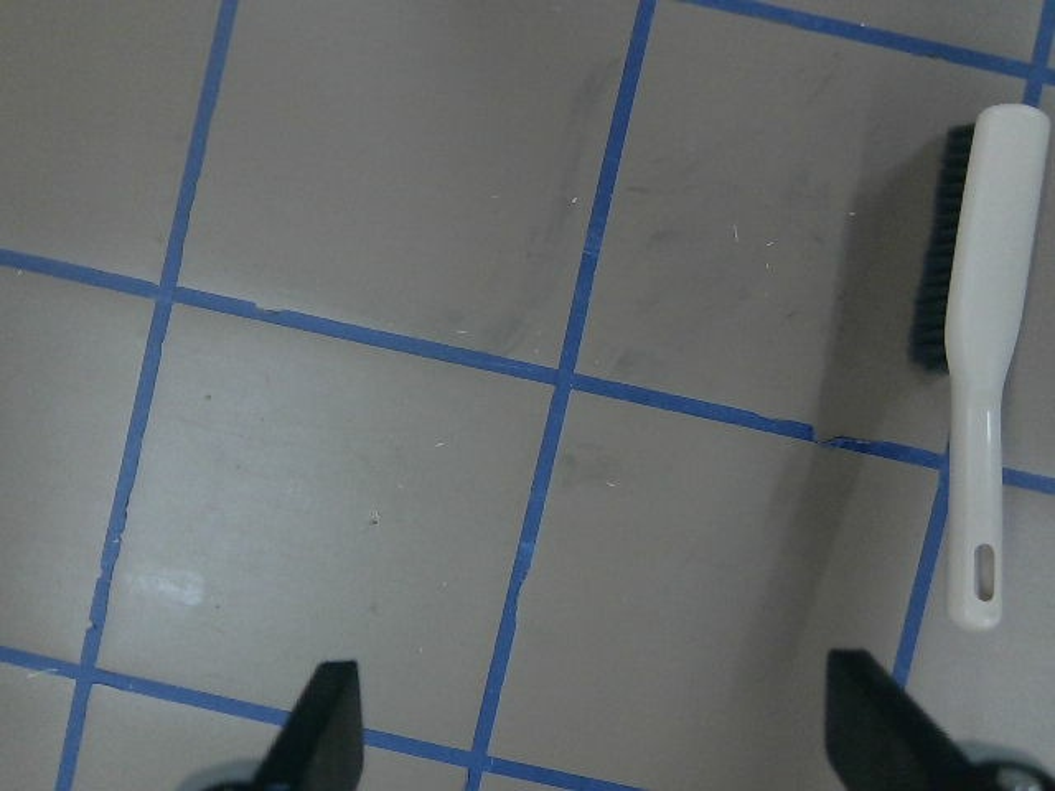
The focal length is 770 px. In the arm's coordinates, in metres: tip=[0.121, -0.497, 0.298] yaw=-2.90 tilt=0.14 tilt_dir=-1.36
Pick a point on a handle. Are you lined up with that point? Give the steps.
Handle: pixel (973, 531)
Where the gripper would land: (554, 514)
Gap right in the picture ≈ 0.206 m
Gap up in the picture ≈ -0.003 m
Picture right, in the arm's axes = (cos(yaw), sin(yaw)) = (cos(-2.90), sin(-2.90)) = (-0.971, -0.239)
Picture up, in the arm's axes = (-sin(yaw), cos(yaw)) = (0.239, -0.971)
Move = gap right × picture right + gap up × picture up = 0.206 × (-0.971, -0.239) + (-0.003) × (0.239, -0.971) = (-0.201, -0.046) m
Target = tip + move = (0.121, -0.497) + (-0.201, -0.046) = (-0.080, -0.543) m
Length of the move = √((-0.201)² + (-0.046)²) = 0.206 m
Lined up (within 0.02 m)? 0.206 ≥ 0.02, so no
